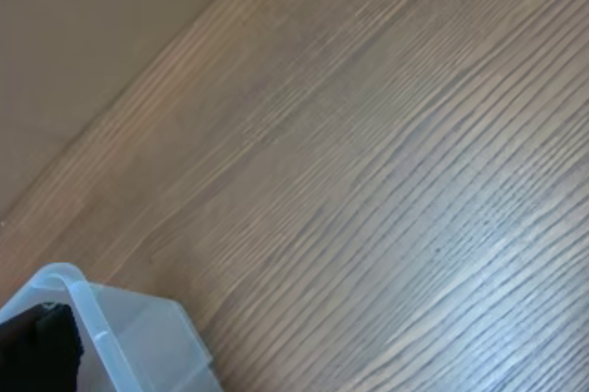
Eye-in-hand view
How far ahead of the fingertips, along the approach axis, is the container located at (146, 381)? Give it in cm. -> 20.8 centimeters.
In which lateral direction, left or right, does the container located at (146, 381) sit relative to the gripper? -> Left.
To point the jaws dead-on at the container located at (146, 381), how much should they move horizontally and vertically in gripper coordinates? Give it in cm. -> 13.5 centimeters left / 24.5 centimeters down.
